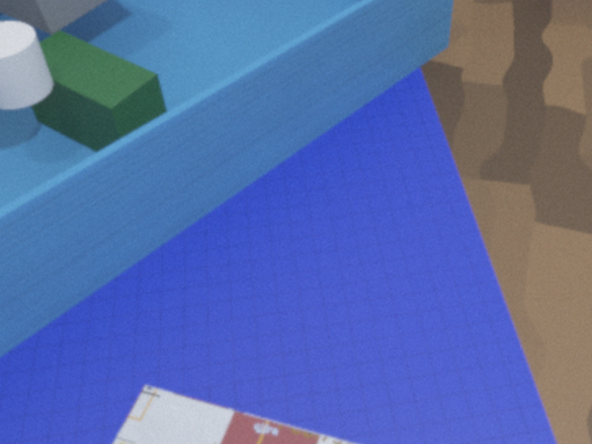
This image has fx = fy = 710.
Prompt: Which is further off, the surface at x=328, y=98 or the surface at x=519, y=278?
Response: The surface at x=328, y=98

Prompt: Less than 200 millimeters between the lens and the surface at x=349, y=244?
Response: No

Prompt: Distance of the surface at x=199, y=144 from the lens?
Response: 365 millimeters

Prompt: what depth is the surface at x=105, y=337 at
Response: 355 millimeters

